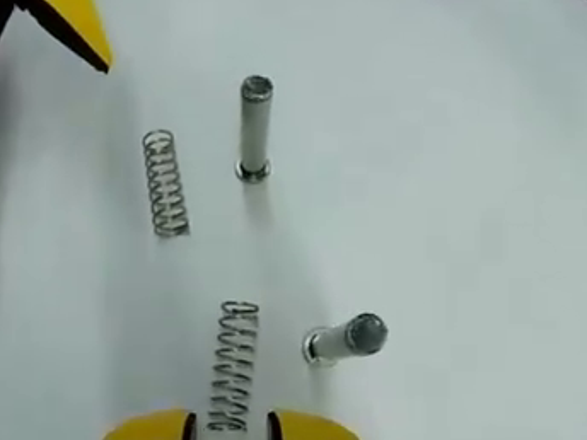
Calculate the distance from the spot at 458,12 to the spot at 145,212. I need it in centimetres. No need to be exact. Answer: Straight-line distance, the spot at 458,12 to the spot at 145,212: 33 centimetres.
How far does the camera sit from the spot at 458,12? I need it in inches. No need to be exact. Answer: Relative to the camera, the spot at 458,12 sits at a depth of 11 inches.
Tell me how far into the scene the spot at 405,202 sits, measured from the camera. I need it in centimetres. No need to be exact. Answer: From where the picture was taken, the spot at 405,202 is about 18 centimetres away.
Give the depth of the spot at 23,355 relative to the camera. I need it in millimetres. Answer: In camera coordinates, the spot at 23,355 has a depth of 118 millimetres.
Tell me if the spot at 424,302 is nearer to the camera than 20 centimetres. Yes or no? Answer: Yes
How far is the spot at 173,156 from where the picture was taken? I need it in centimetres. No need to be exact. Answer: In this image, the depth of the spot at 173,156 is roughly 17 centimetres.
